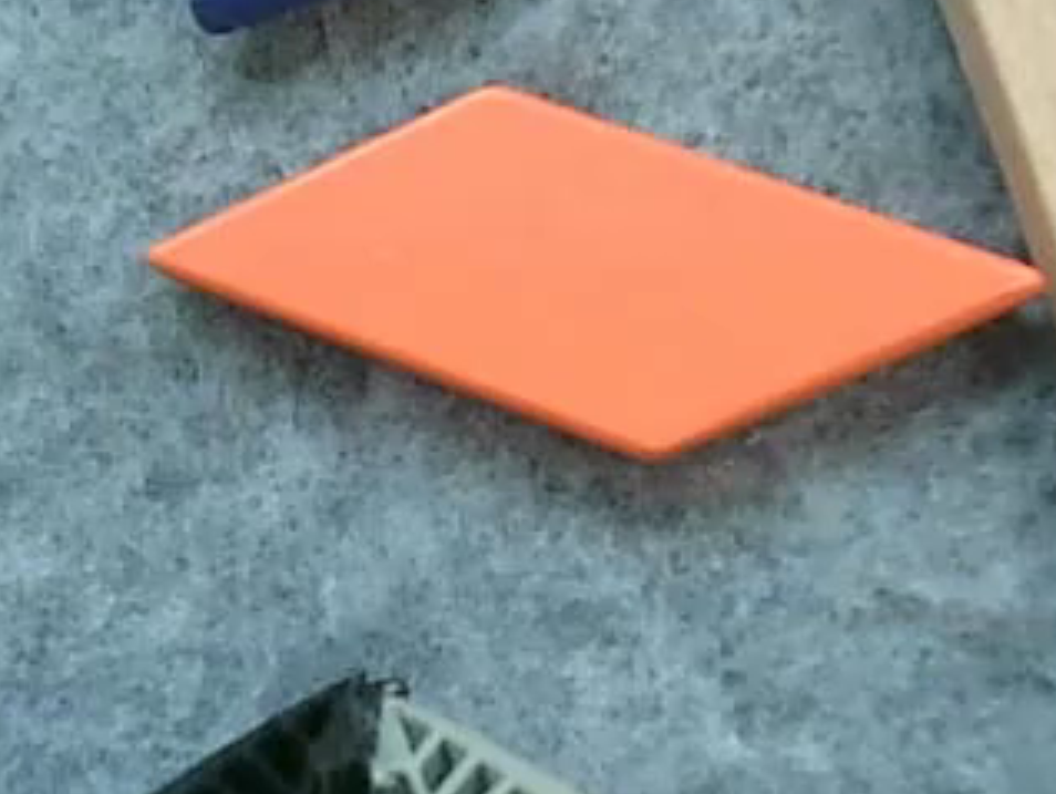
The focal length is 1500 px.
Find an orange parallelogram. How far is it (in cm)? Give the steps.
Position in the image: (529, 254)
Endpoints: (543, 421), (641, 135)
Size in pixels = sqrt((641 - 543)^2 + (421 - 135)^2) = 302 px
True size: about 2.5 cm
Depth = focal length * true size / size in pixels = 1500 * 2.5 / 302 = 12.4 cm
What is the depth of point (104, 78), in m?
0.141
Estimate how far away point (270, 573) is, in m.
0.136
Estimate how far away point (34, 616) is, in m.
0.139
